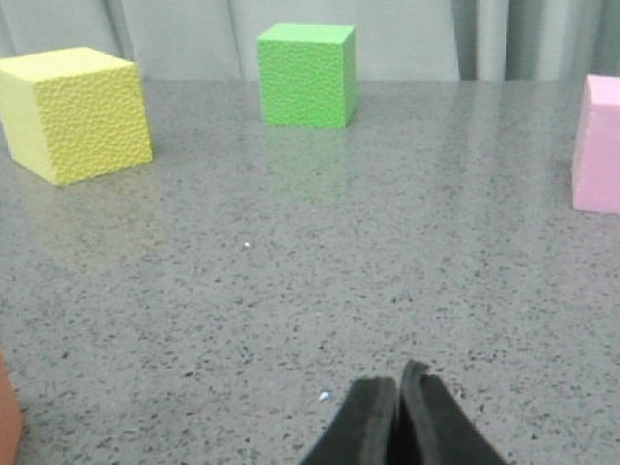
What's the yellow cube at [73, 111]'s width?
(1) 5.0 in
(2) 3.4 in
2
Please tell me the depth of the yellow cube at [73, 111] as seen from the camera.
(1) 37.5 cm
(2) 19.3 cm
1
